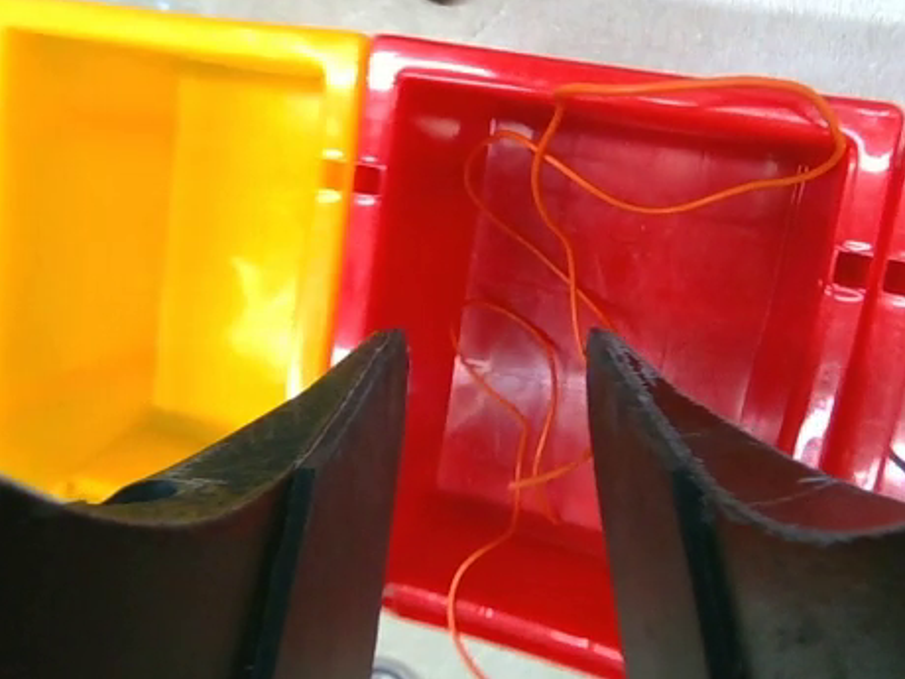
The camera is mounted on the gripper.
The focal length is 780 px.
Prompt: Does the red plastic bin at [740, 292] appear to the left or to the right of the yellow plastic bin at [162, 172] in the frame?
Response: Right.

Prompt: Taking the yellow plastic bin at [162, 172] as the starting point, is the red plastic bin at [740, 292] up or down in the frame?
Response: Down.

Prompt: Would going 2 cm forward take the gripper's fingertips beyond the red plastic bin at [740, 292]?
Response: No.

